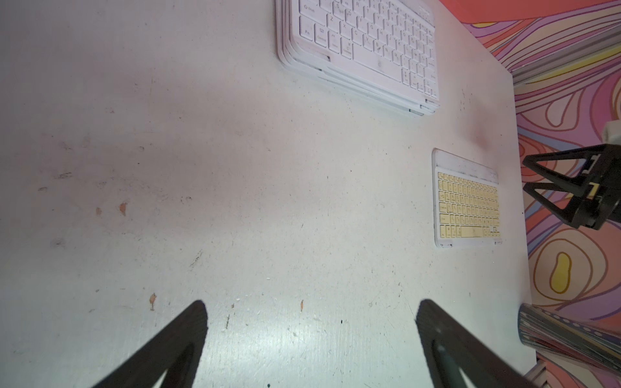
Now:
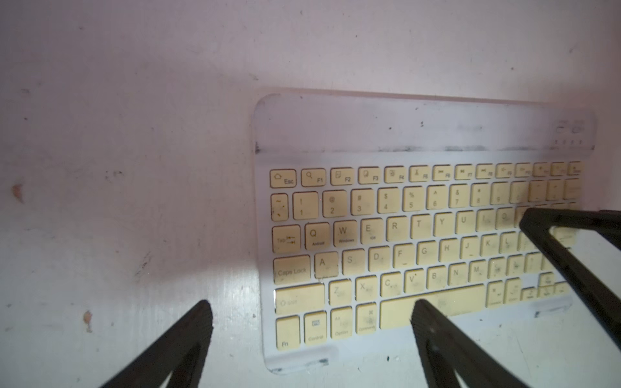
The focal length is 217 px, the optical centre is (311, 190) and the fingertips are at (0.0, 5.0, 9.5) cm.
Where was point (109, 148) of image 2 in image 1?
[185, 183]
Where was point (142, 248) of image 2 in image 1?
[197, 247]
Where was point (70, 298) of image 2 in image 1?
[143, 284]
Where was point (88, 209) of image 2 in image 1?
[166, 220]
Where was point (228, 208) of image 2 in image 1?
[251, 221]
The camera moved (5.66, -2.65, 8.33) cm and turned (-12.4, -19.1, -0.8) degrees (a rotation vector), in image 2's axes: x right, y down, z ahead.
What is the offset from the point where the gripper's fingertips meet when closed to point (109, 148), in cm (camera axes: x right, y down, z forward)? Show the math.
Same point in image 1: (185, 183)
Lens distortion: small
With the camera's turn undone = (185, 183) rotated by (12.4, 19.1, 0.8) degrees = (267, 137)
Shift in x = 267 - 109 = 158 px
Pixels from centre = 267 - 311 = -44 px
Depth = (focal length × move right - pixels from centre × move ahead) / shift = (217 × 5.66 - (-44) × 8.33) / 158 = (1228.22 - (-366.52)) / 158 = 1594.74 / 158 = 10.1 cm
Right of the camera = (x - centre x) × depth / focal length = (109 - 311) × 10.1 / 217 = -9.4 cm
Down from the camera = (y - centre y) × depth / focal length = (148 - 190) × 10.1 / 217 = -2.0 cm
Offset = (right, down, depth) - fingertips = (-9.4, -2.0, 10.1) - (0.0, 5.0, 9.5) = (-9.4, -7.0, 0.6) cm
If I closed now, would that point be between the fingertips? no
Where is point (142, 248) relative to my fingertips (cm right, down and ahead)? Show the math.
Same point in image 1: (197, 247)
Lens distortion: small
With the camera's turn undone = (197, 247) rotated by (12.4, 19.1, 0.8) degrees = (280, 194)
Shift in x = 280 - 142 = 138 px
Pixels from centre = 280 - 311 = -31 px
Depth = (focal length × move right - pixels from centre × move ahead) / shift = (217 × 5.66 - (-31) × 8.33) / 138 = (1228.22 - (-258.23)) / 138 = 1486.45 / 138 = 10.8 cm
Right of the camera ≈ -8.4 cm
Down from the camera ≈ 2.7 cm
Offset = (right, down, depth) - fingertips = (-8.4, 2.7, 10.8) - (0.0, 5.0, 9.5) = (-8.4, -2.3, 1.3) cm
If I closed now, would that point be between the fingertips? no
